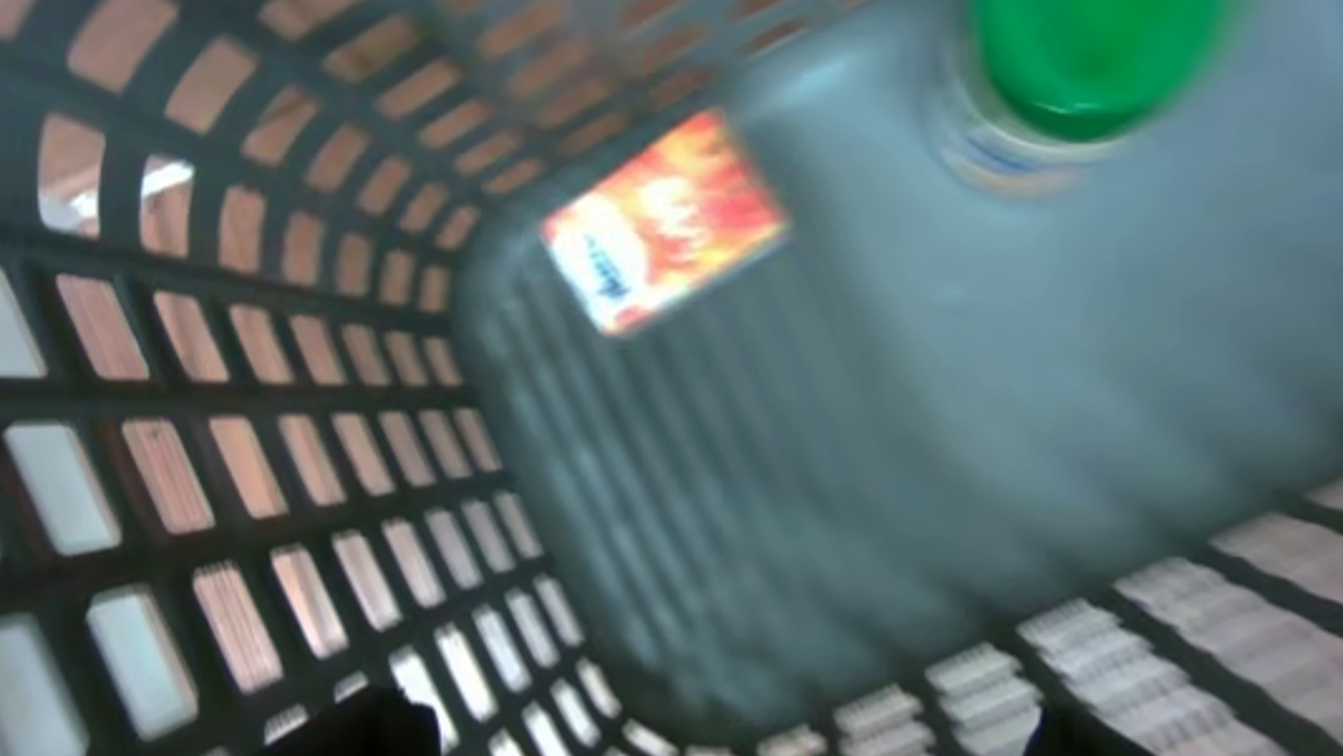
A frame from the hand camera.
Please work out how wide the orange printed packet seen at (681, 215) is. Maybe 5 cm.
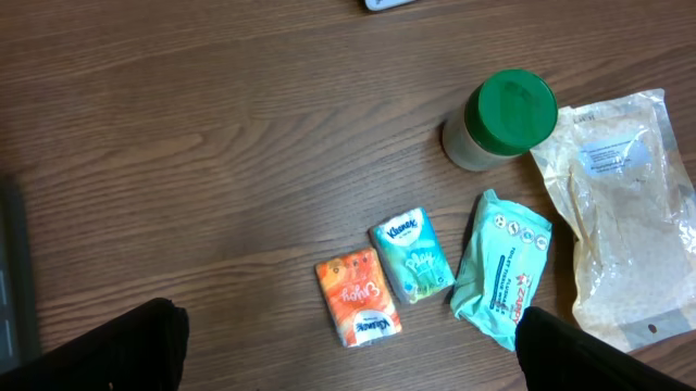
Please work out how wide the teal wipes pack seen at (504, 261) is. Maybe 7 cm.
